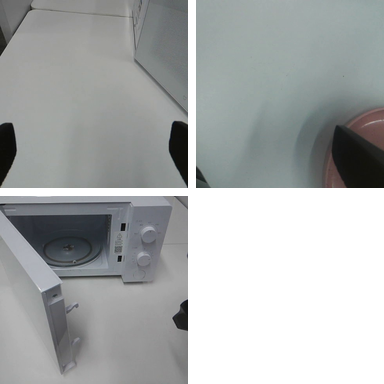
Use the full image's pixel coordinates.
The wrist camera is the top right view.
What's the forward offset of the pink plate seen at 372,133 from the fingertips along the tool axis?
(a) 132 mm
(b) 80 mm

a

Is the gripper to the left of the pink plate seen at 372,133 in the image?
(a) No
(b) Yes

b

